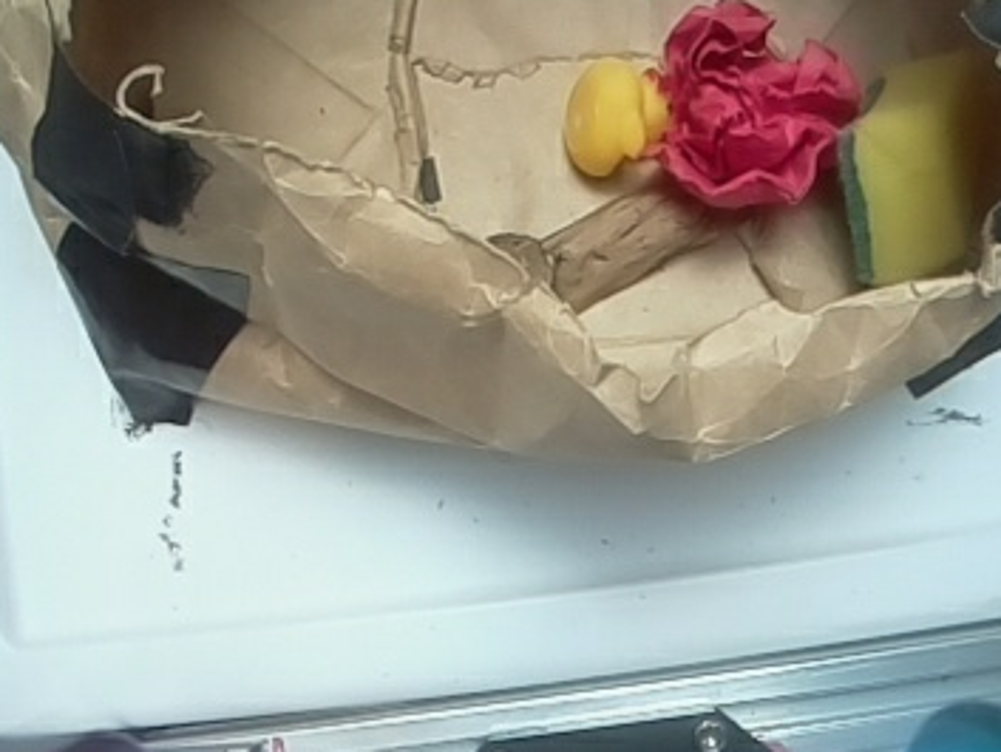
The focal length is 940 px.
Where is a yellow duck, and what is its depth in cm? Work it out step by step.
Position in the image: (613, 114)
Opposite edges: (588, 171), (637, 72)
Apparent size = √((637 − 588)² + (171 − 72)²) = 110 px
Physical size ≈ 3.1 cm
Distance from the camera = focal length × physical size / apparent size = 940 × 3.1 / 110 = 26.5 cm
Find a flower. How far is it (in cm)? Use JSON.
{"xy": [758, 100], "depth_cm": 25.6}
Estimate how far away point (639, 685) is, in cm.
27.9
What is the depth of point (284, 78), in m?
0.290
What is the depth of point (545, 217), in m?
0.288
